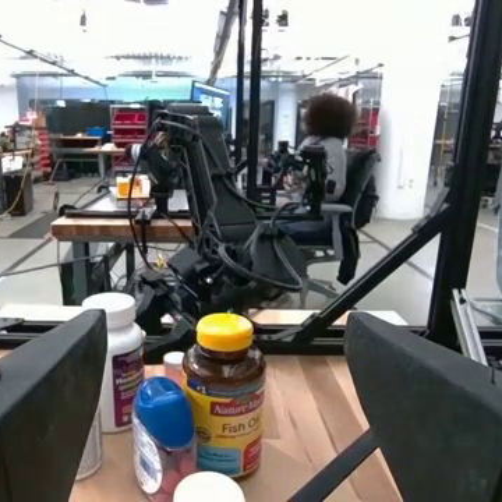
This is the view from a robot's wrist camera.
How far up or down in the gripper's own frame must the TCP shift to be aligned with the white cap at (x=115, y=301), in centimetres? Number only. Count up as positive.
-14.2

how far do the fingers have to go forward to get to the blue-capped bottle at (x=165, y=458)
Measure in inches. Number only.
7.2

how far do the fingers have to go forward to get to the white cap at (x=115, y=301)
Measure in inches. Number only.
12.2

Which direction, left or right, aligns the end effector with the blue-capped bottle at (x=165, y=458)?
left

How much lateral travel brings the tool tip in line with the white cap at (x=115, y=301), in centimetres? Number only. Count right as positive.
-9.0

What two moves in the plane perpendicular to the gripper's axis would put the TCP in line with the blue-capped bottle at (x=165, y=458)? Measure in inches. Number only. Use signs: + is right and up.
(-1.3, -8.6)

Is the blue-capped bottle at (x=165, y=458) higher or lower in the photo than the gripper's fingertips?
lower

